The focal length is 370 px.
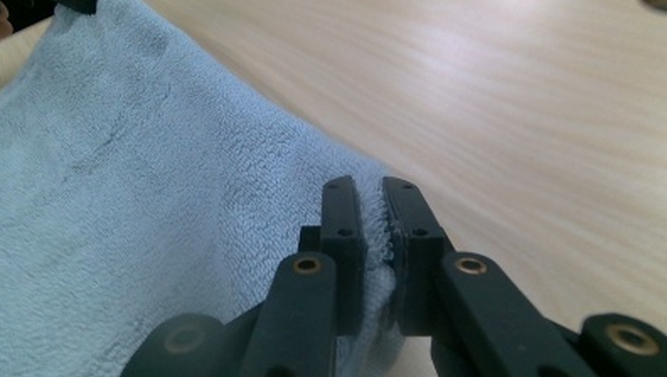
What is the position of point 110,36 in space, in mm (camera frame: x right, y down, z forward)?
(-162, -111, 263)

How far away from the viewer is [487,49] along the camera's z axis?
257 millimetres

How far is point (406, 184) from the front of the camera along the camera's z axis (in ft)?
0.341

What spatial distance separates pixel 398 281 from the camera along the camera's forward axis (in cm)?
8.2

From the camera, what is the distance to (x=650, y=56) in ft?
0.730

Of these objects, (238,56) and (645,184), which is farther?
(238,56)

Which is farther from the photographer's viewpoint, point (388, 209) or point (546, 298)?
point (546, 298)

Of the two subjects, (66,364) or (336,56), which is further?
(336,56)

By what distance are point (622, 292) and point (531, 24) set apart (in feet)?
0.674

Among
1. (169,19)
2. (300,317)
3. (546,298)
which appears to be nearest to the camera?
(300,317)

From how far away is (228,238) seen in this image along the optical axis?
0.163 m

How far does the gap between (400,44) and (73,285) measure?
26.1cm

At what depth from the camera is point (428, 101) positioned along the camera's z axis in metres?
0.235

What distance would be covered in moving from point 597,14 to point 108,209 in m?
0.351

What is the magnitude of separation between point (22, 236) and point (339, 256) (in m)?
0.221

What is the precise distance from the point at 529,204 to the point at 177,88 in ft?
0.704

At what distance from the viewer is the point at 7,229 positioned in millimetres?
212

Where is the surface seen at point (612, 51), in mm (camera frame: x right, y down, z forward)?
(180, -89, 233)

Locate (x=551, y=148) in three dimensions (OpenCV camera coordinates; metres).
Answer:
(0.117, -0.021, 0.195)

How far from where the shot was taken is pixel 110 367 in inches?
5.72

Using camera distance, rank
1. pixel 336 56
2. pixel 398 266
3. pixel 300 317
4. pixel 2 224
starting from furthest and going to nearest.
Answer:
1. pixel 336 56
2. pixel 2 224
3. pixel 398 266
4. pixel 300 317

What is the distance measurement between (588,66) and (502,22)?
0.075 metres

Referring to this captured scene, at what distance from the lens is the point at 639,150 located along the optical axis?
7.21 inches
